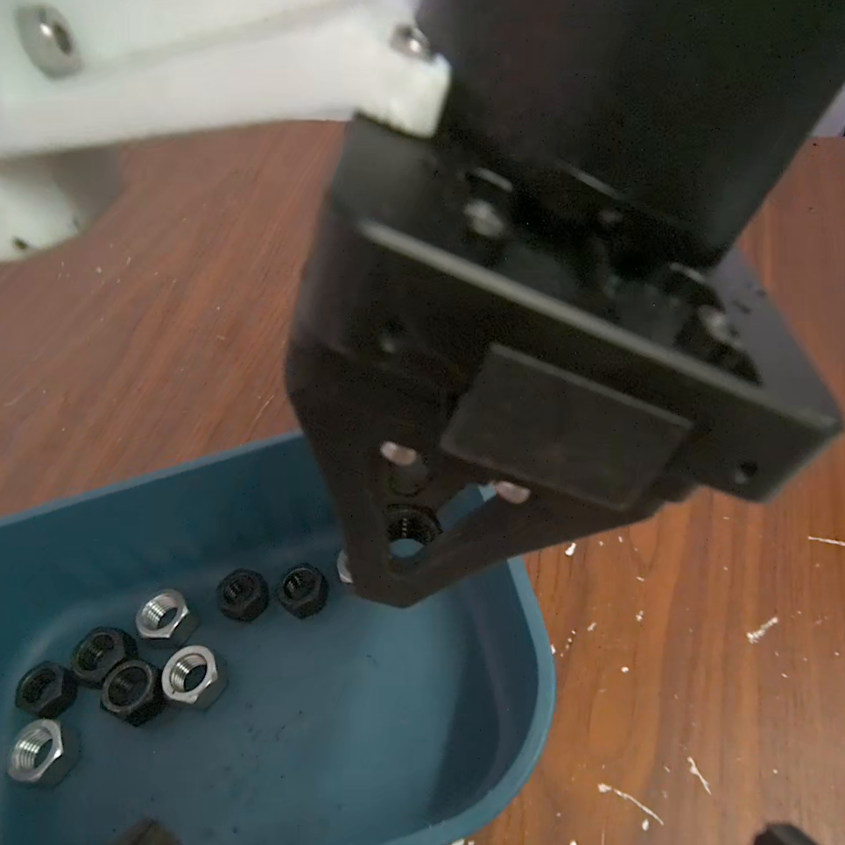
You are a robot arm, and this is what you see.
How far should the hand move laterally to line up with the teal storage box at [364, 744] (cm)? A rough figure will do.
left by 4 centimeters
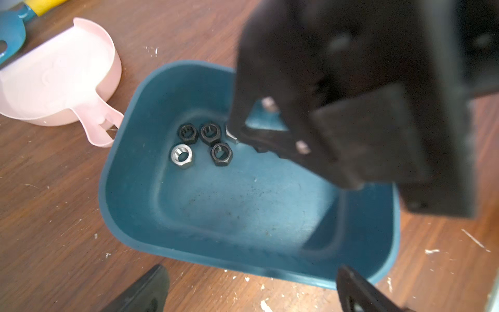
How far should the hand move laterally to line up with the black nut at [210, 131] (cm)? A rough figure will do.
left by 5 centimeters
